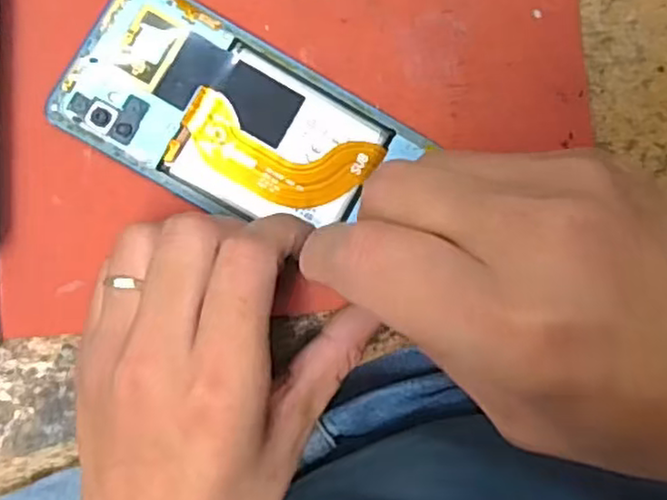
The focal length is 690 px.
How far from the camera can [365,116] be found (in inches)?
11.39

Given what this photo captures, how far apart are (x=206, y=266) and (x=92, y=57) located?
0.104 m

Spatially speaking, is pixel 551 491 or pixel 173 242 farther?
pixel 551 491

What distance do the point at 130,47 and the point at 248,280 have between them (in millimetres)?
115

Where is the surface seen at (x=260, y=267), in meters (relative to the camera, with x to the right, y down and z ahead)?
(-0.025, 0.005, 0.236)

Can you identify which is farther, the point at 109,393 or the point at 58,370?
the point at 58,370

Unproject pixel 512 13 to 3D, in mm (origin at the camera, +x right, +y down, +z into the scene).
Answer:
(81, -107, 302)

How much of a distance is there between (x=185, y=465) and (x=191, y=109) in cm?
13.4

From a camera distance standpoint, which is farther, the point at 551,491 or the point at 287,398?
the point at 551,491

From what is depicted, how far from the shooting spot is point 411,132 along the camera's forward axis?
29.3 centimetres

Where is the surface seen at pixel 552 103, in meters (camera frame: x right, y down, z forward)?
(0.098, -0.066, 0.305)

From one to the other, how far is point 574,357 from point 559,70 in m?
0.186

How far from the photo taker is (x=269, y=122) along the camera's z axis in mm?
283

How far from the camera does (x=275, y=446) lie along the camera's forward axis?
0.863ft

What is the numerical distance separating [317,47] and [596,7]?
5.25 inches

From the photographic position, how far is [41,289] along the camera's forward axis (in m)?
0.286

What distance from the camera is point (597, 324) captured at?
16.0 cm

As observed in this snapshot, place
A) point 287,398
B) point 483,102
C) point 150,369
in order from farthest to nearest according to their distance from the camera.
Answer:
point 483,102, point 287,398, point 150,369

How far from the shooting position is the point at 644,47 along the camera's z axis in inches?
12.37

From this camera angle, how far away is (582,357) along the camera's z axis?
160 mm

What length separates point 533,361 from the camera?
0.160m

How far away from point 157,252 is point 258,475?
8.6 centimetres

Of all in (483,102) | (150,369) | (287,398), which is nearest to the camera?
(150,369)
